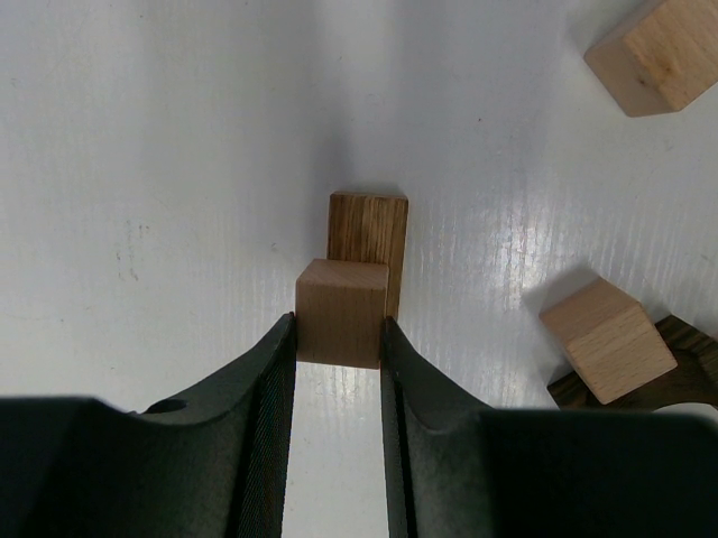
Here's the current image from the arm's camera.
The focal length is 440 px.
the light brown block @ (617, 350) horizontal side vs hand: Right.
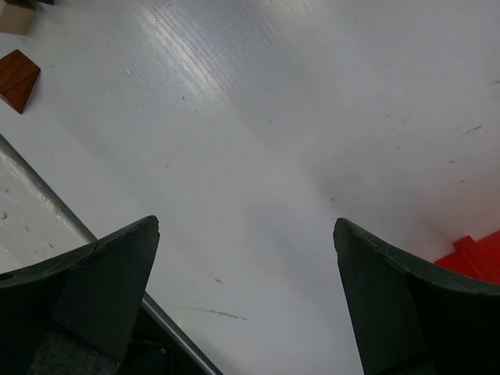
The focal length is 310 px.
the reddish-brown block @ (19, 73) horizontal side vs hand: Left.
